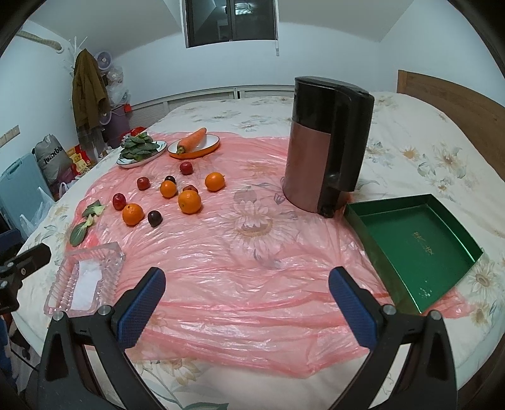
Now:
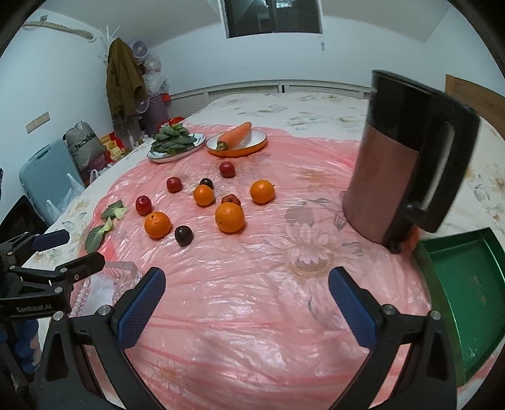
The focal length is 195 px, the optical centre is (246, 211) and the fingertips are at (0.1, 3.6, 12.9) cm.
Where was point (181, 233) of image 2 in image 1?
[152, 216]
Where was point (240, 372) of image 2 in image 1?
[205, 304]
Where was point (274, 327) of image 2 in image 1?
[227, 269]
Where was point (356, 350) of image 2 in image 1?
[295, 280]
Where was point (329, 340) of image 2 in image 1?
[271, 276]
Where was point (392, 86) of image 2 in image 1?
[308, 89]
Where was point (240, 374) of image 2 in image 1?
[206, 305]
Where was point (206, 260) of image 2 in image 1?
[174, 233]
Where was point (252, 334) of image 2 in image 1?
[212, 275]
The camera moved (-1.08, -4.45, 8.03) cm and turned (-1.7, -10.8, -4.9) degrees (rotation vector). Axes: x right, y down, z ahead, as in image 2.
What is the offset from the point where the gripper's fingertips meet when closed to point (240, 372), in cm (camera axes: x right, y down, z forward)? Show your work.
Same point in image 1: (205, 304)
Lens distortion: too large to triangulate
Depth: about 12.6 cm
Right of the camera: about -0.6 cm
Down from the camera: about 14.1 cm
Offset = (right, down, depth) - fingertips = (-0.6, 14.1, 12.6) - (0.1, 3.6, 12.9) = (-0.7, 10.5, -0.3) cm
If I closed now, would that point be between the fingertips? no
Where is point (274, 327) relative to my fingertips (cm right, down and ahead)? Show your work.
Same point in image 1: (227, 269)
Lens distortion: too large to triangulate
Depth: about 16.2 cm
Right of the camera: about 2.6 cm
Down from the camera: about 11.2 cm
Offset = (right, down, depth) - fingertips = (2.6, 11.2, 16.2) - (0.1, 3.6, 12.9) = (2.5, 7.6, 3.3) cm
If I closed now, would that point be between the fingertips? no
